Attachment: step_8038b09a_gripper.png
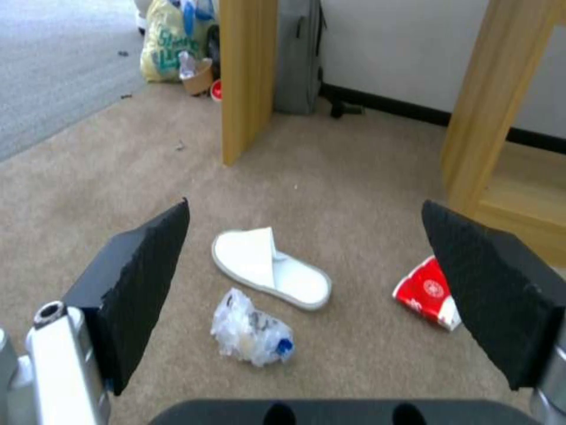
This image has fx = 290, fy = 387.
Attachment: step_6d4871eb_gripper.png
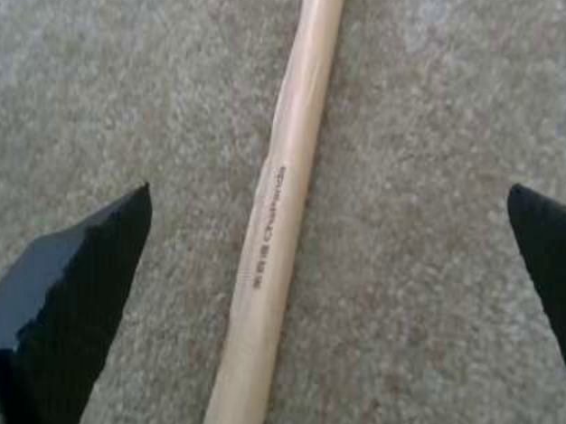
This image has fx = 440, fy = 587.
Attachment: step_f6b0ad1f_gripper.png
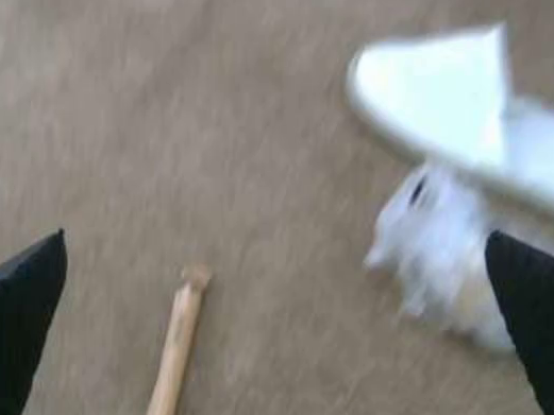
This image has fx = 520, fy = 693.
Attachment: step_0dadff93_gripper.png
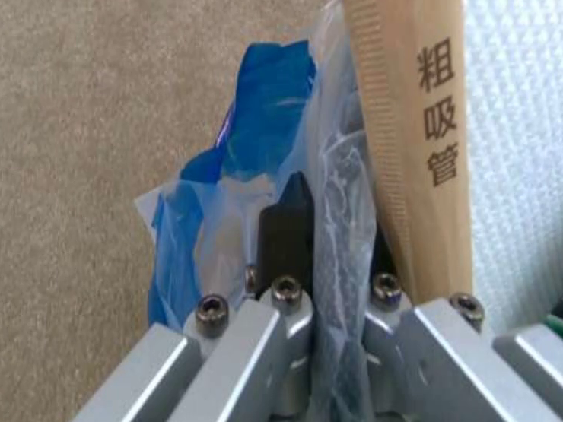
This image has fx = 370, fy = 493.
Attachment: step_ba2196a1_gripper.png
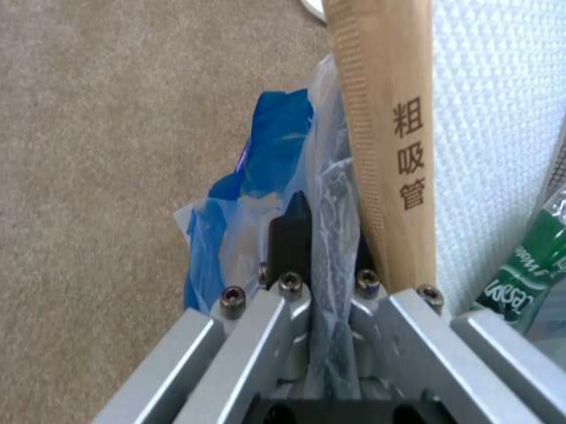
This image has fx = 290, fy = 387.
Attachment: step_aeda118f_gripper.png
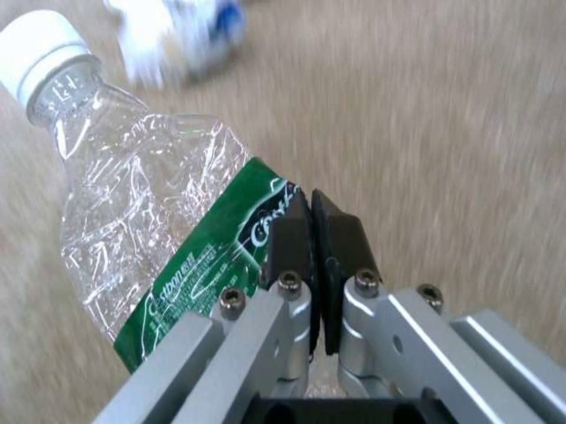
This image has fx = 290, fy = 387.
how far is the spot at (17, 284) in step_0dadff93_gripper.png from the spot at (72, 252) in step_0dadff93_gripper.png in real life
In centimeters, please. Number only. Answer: 4.8
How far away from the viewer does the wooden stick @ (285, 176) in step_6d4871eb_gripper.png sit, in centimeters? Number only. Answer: 16.1
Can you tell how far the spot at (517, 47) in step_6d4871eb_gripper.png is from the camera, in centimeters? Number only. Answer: 17.7
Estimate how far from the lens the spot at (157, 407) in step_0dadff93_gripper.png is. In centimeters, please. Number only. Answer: 7.3
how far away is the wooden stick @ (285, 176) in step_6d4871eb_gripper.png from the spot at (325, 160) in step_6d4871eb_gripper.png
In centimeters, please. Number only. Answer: 2.0
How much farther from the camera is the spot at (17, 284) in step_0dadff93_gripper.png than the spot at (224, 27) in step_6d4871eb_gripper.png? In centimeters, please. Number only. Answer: 13.8
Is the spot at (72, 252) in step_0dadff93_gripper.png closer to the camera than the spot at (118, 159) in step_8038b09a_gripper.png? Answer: Yes.
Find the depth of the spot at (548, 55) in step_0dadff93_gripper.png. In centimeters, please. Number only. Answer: 11.2
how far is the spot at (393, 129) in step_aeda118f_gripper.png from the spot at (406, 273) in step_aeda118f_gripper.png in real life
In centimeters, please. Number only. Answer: 10.2
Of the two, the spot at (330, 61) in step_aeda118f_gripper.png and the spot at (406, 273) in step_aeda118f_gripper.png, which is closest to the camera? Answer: spot at (406, 273) in step_aeda118f_gripper.png
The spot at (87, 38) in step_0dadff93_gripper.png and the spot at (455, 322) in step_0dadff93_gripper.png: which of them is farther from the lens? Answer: spot at (87, 38) in step_0dadff93_gripper.png
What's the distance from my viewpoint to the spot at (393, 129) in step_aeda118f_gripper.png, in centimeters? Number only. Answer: 25.1
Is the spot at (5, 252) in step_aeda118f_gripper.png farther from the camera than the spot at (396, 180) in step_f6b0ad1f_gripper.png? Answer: No.
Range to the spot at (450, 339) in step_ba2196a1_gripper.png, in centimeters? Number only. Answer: 7.1
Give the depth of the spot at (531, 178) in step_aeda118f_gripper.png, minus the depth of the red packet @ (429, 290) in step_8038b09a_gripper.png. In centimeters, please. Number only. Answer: -36.5
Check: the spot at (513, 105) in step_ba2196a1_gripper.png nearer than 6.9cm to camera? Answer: No.
